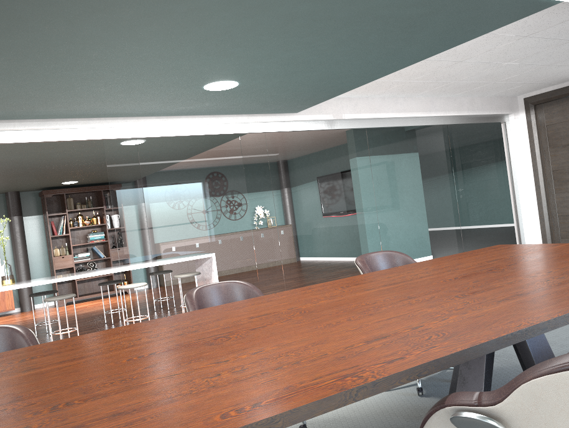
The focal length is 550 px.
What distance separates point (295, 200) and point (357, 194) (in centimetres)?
79

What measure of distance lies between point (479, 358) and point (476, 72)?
386cm

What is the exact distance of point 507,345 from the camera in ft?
4.52

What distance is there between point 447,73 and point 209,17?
10.9 ft

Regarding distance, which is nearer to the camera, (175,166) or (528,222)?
(175,166)

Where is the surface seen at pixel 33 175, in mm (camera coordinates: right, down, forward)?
(-3452, -523, 7552)

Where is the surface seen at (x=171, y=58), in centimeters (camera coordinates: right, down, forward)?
(-64, -88, 314)

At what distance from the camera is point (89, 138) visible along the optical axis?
448cm

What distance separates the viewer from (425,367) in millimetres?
1232

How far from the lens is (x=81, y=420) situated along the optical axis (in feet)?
3.73

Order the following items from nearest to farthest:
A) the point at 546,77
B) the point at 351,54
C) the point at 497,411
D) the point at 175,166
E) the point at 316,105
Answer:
the point at 497,411 < the point at 351,54 < the point at 175,166 < the point at 316,105 < the point at 546,77

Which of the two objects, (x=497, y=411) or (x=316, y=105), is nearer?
(x=497, y=411)

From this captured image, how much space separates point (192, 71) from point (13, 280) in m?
3.75

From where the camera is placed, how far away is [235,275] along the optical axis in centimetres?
509

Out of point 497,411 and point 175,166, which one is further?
point 175,166

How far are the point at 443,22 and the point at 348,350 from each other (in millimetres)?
2368

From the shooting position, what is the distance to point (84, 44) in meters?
2.72

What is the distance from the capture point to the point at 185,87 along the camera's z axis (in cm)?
383

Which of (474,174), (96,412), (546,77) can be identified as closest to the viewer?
(96,412)

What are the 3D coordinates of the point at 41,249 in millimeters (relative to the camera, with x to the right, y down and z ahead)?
(-4268, 622, 9625)

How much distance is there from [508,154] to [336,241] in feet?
9.90

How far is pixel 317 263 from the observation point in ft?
18.3

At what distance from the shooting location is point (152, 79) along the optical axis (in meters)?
3.51
